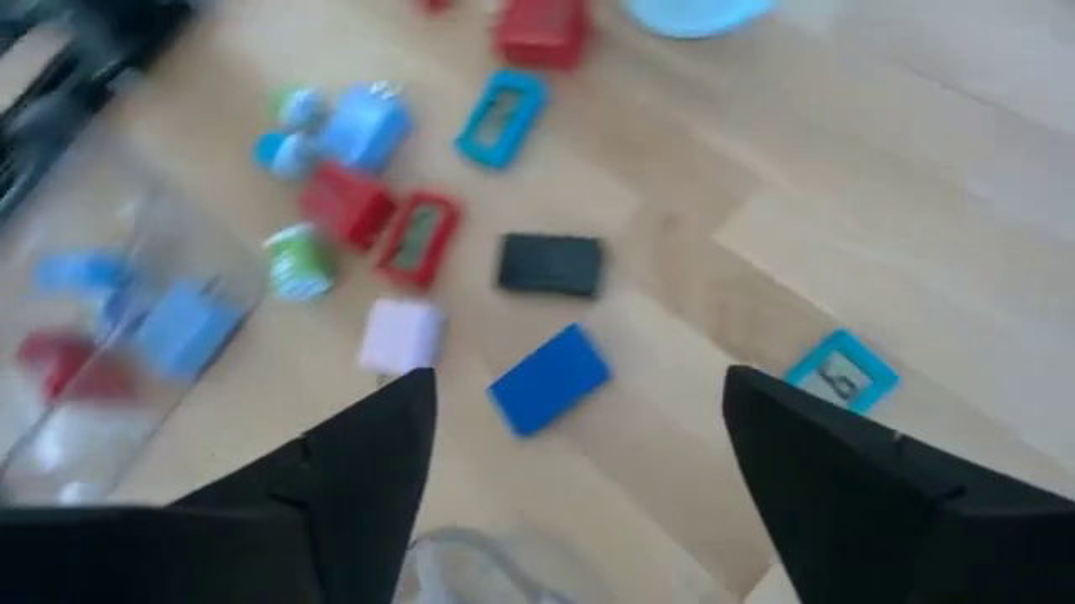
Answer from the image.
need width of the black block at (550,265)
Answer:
Approximately 3.6 cm
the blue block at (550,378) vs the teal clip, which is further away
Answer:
The teal clip
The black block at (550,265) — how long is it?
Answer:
Approximately 6.2 cm
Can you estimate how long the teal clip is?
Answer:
Approximately 7.0 cm
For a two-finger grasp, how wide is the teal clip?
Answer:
Approximately 4.0 cm
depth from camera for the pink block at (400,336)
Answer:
Approximately 32.8 cm
